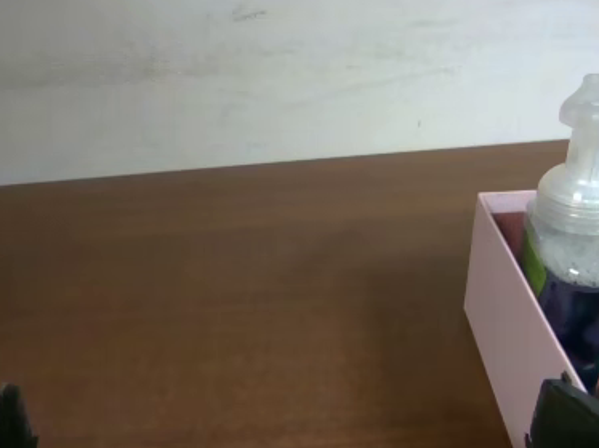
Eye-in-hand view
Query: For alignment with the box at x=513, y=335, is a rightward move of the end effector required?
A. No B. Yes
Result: B. Yes
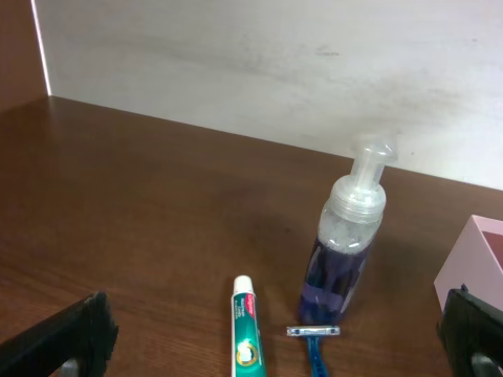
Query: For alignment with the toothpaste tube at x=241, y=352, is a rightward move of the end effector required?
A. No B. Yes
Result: A. No
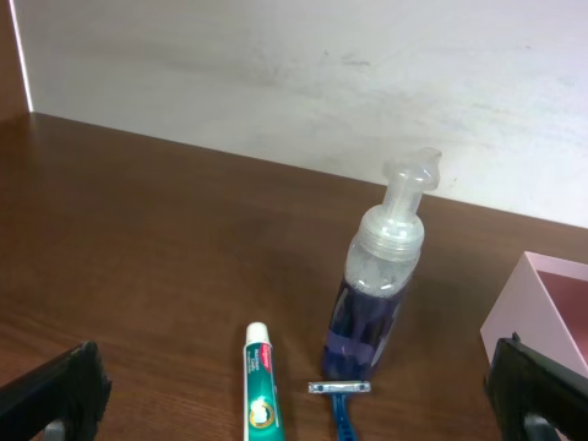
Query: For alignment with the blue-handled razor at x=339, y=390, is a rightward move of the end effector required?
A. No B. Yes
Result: B. Yes
